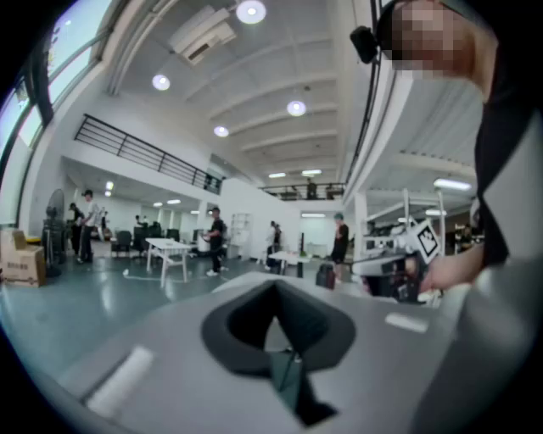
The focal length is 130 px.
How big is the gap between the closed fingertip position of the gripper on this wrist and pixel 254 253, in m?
4.887

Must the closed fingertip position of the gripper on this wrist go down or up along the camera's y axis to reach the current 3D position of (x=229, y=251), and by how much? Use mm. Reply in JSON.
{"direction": "down", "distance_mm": 1189}

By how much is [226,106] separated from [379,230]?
645.0cm

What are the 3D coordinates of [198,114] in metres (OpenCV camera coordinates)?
(-3.165, -4.504, 4.183)

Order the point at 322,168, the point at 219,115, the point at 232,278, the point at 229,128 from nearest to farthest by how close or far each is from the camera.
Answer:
the point at 232,278 < the point at 219,115 < the point at 229,128 < the point at 322,168

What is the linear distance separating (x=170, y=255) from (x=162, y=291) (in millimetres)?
2770

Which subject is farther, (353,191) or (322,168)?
(322,168)

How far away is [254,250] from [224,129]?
189.21 inches

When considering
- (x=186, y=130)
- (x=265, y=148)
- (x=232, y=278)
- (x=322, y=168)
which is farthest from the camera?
(x=322, y=168)

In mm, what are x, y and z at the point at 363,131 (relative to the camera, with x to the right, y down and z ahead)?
(2229, -2107, 2349)

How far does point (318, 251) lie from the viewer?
5896 millimetres

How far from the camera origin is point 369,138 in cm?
149.6

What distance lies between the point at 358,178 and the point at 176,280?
179.96 inches

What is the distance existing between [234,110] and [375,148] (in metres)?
5.603

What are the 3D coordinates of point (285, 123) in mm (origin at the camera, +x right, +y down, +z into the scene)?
(629, -4389, 5071)

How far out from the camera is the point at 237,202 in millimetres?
5276

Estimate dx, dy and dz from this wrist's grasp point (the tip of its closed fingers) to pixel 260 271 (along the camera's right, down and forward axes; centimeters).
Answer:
(-31.8, 146.6, 332.8)

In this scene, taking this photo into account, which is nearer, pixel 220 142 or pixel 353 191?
pixel 353 191

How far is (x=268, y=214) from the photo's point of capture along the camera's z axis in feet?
15.714

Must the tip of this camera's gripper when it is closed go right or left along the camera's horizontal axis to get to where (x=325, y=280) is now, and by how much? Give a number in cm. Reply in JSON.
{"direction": "right", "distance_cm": 33.2}

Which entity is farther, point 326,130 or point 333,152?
point 333,152

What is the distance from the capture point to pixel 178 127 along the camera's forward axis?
3.603 metres

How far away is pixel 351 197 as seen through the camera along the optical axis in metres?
3.472

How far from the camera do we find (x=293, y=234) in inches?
172.89

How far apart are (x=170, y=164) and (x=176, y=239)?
8.898ft

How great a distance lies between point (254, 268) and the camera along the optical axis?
3677mm

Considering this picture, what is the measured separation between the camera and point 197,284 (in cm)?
207.8
